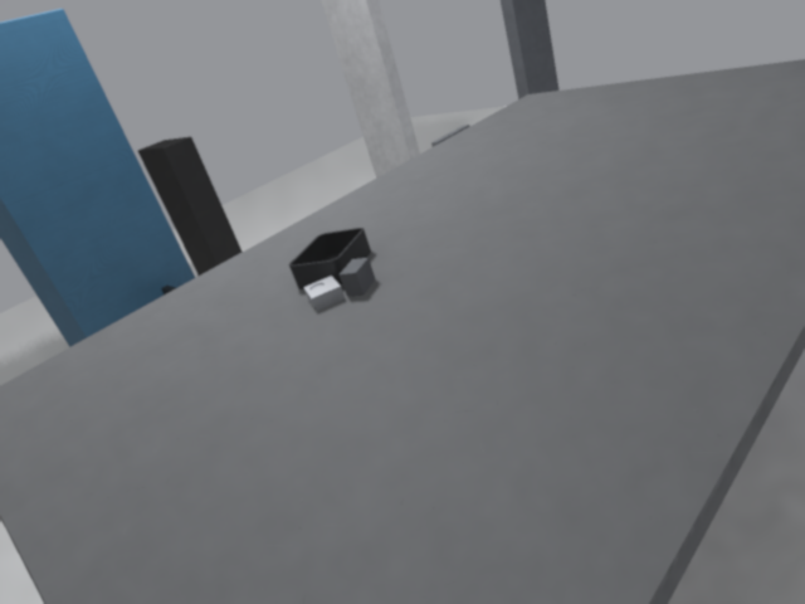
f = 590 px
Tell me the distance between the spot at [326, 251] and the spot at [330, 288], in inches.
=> 9.2
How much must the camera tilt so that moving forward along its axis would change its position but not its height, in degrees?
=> 26
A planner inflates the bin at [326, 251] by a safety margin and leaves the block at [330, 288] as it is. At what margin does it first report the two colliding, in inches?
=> 0.3
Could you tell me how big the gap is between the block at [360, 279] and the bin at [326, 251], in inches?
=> 1.1
